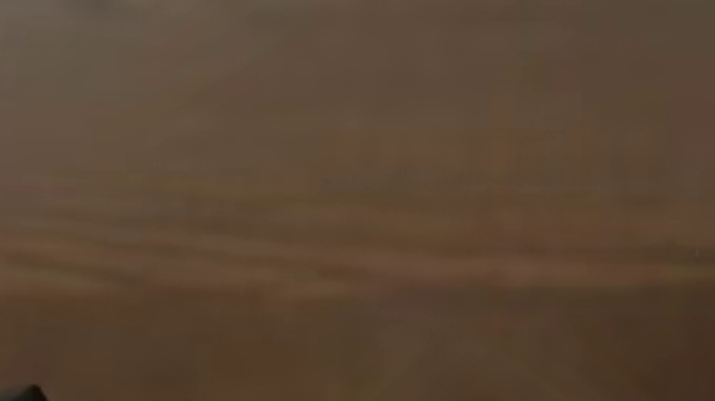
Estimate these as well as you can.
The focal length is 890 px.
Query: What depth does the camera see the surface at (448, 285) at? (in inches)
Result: 12.7 in
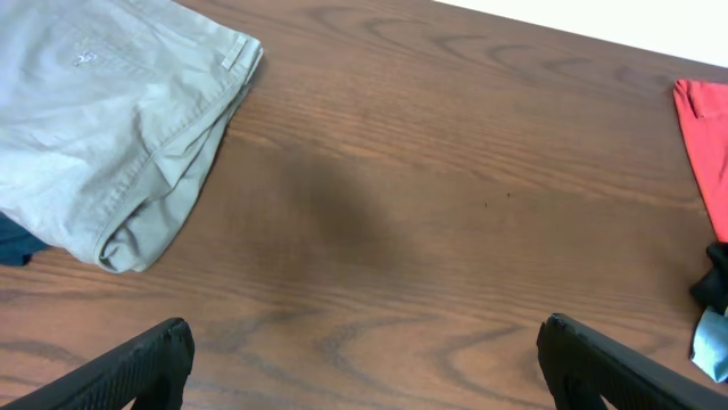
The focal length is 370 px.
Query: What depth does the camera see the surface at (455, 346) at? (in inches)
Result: 14.7 in
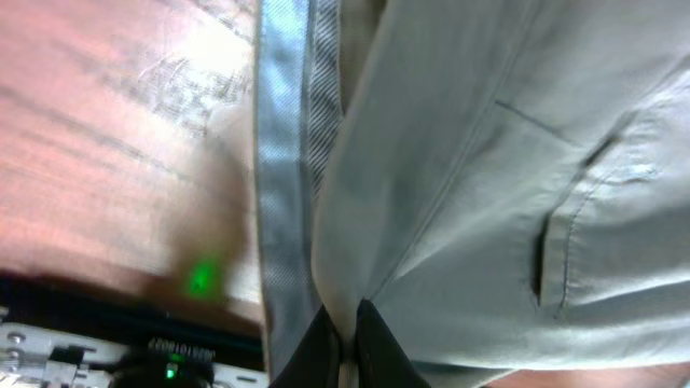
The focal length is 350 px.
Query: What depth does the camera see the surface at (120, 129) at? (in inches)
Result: 6.3 in
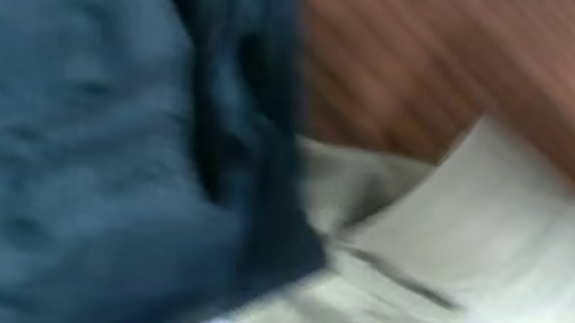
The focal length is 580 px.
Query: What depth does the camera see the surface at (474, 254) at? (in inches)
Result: 8.8 in
